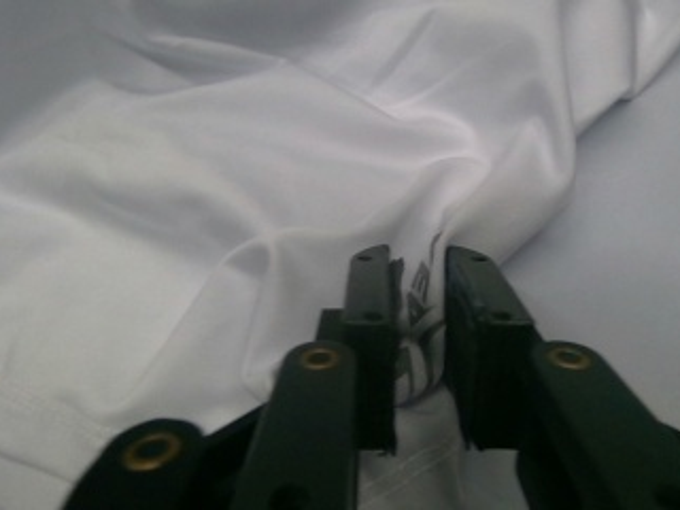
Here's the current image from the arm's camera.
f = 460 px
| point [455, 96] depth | 13.5cm |
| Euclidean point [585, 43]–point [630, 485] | 13.8cm |
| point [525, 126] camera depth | 12.0cm |
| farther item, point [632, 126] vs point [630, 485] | point [632, 126] |
